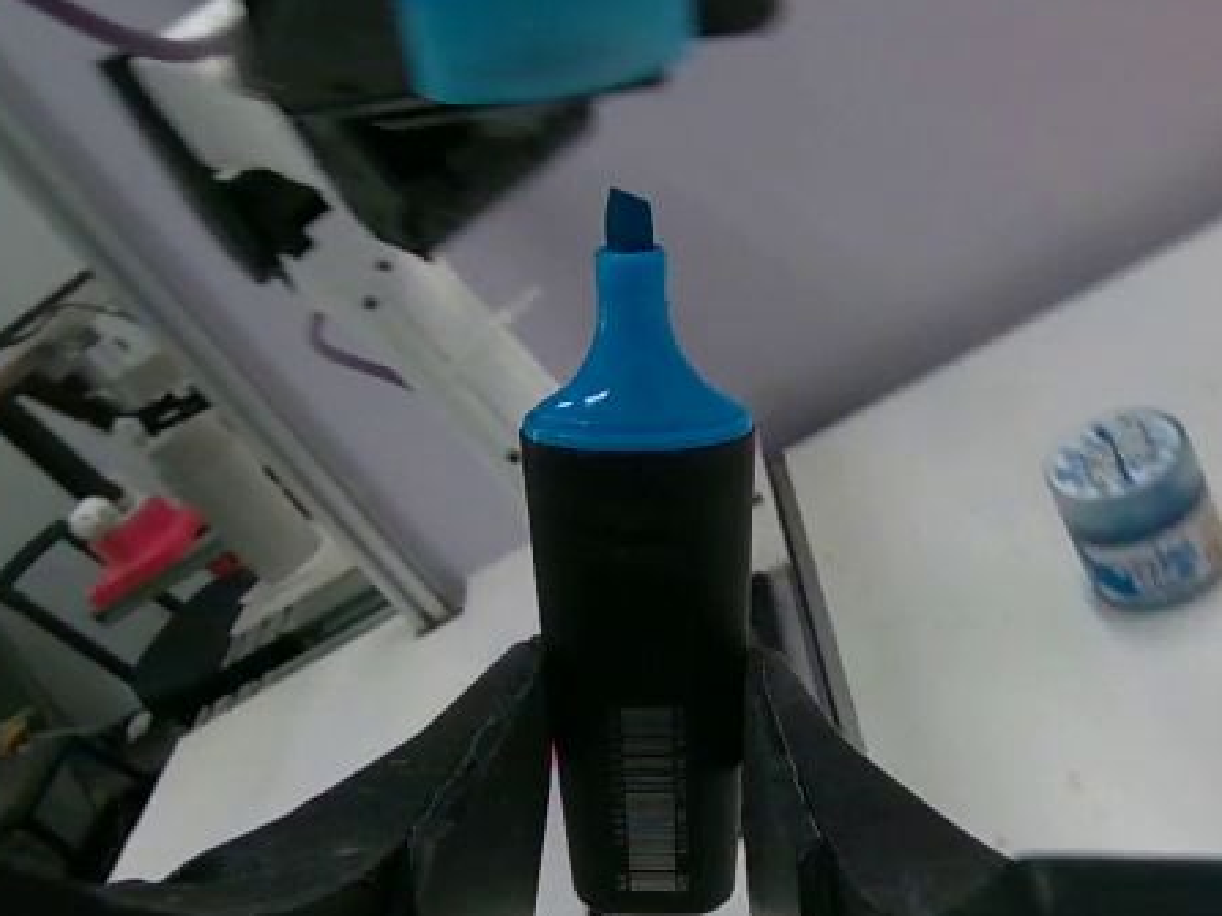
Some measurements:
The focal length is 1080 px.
object width the blue-capped marker at (638, 452) ... 26 millimetres.
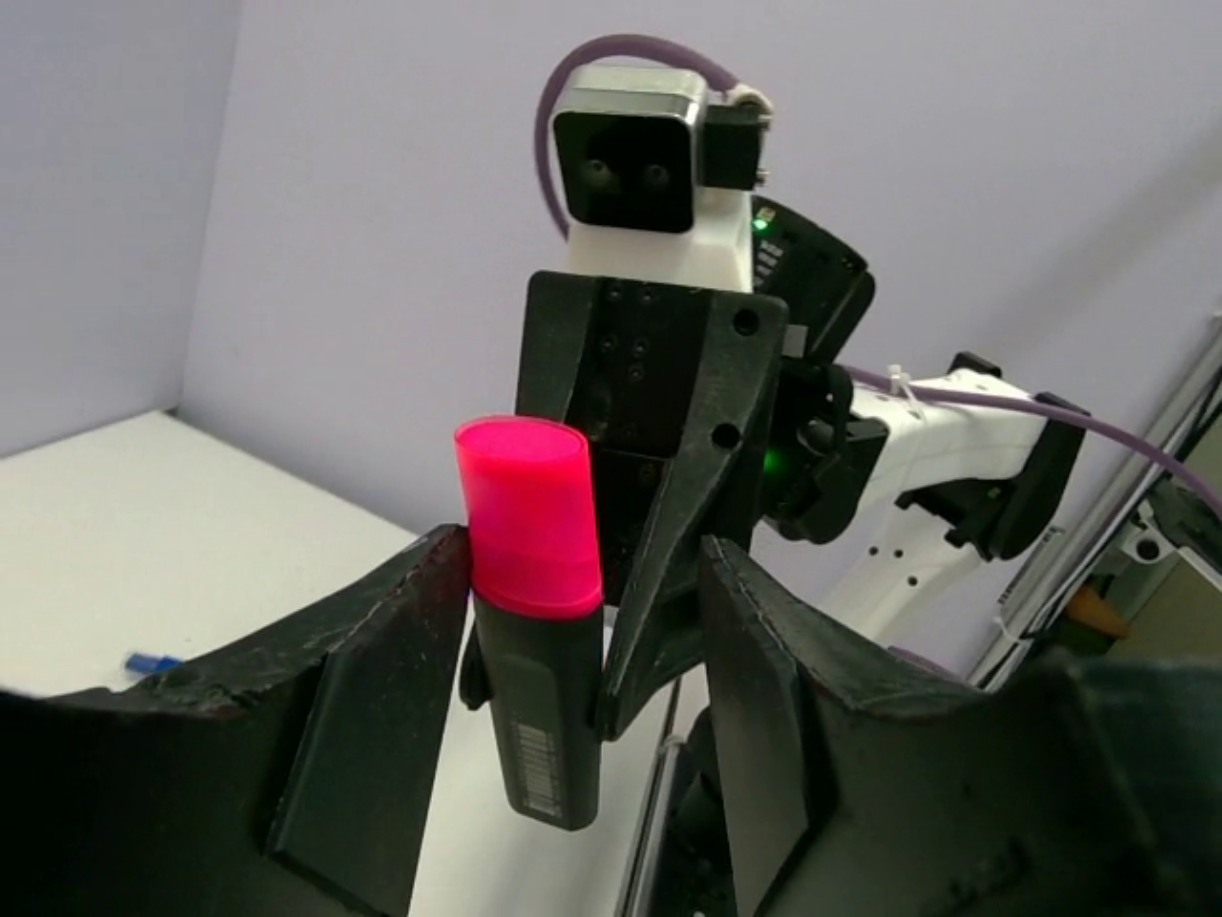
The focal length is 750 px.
object width the marker at (524, 467) ... 26 millimetres.
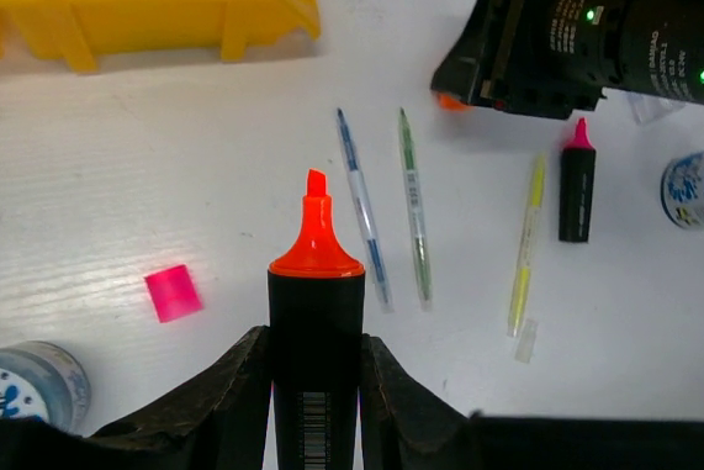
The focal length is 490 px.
object width the pink square ... 27 millimetres.
